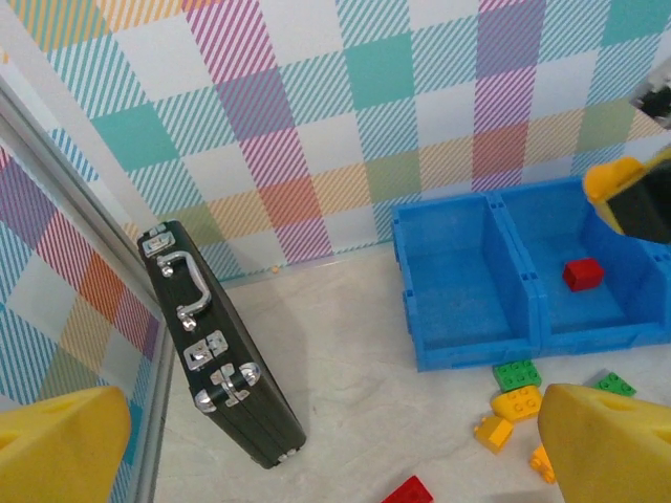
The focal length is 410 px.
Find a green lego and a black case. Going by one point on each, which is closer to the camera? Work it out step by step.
Green lego: pixel (518, 374), depth ≈ 52.0 cm
Black case: pixel (234, 388), depth ≈ 37.5 cm
Comparison: 37.5 < 52.0
Answer: black case
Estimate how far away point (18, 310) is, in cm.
47.2
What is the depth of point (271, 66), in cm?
53.0
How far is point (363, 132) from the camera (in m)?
0.61
